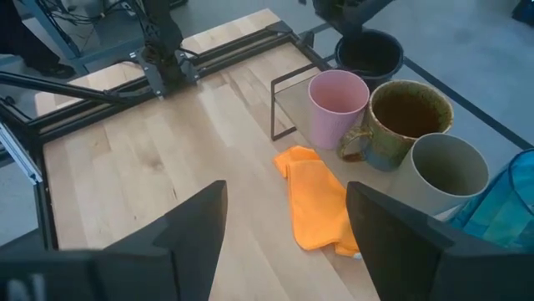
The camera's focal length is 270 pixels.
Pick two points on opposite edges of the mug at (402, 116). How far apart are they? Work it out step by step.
Physical size ≈ 15.1 cm
Endpoints: (343, 159), (437, 91)
Apparent size = √((437 − 343)² + (159 − 91)²) = 116 px
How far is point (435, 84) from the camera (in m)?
1.82
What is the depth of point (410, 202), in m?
0.32
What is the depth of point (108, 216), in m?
0.55
